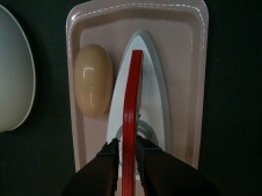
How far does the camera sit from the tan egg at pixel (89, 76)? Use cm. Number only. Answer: 18.9
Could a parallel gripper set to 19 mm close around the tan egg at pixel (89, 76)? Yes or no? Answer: no
